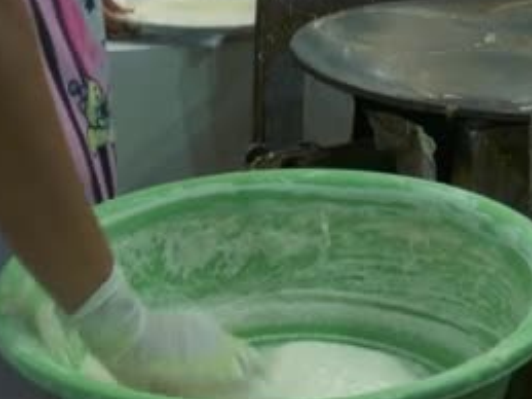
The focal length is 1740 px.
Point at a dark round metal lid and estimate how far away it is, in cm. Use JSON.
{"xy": [526, 54], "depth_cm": 169.0}
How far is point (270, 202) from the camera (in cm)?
139.2
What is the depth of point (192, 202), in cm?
137.6
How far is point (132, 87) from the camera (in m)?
1.920
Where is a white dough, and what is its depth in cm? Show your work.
Location: (309, 375)
Edge pixels: (87, 375), (424, 371)
Size in pixels = sqrt((424 - 87)**2 + (375 - 371)**2) = 337 px
Real size ~ 27.0 cm
Depth = focal length * real size / size in pixels = 1740 * 27.0 / 337 = 139.4 cm
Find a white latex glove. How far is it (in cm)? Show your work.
Location: (159, 342)
Edge pixels: (74, 313), (247, 375)
Size in pixels = sqrt((247 - 74)**2 + (375 - 313)**2) = 184 px
Real size ~ 12.8 cm
Depth = focal length * real size / size in pixels = 1740 * 12.8 / 184 = 121.0 cm
